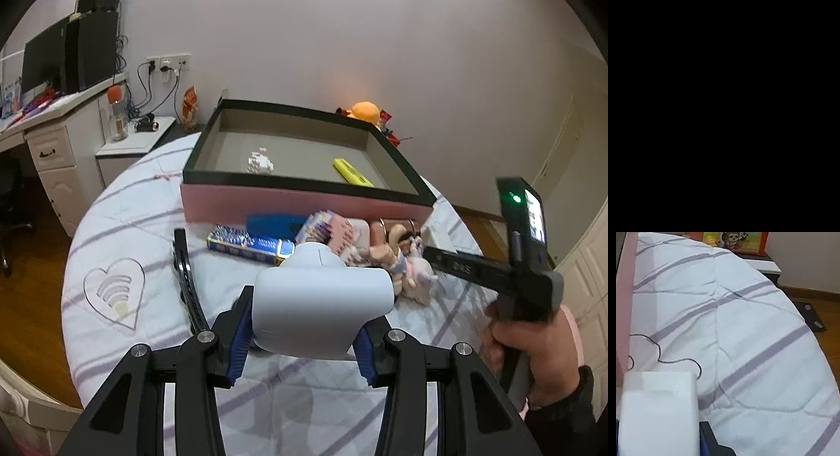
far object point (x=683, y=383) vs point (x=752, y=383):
Point (x=752, y=383)
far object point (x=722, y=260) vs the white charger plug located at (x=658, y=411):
Point (x=722, y=260)
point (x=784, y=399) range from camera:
0.139 meters
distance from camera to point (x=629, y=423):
0.095 meters
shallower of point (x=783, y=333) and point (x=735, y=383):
Point (x=735, y=383)
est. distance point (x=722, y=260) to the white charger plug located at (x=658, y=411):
0.186 meters
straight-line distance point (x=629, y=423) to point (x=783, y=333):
0.131 meters
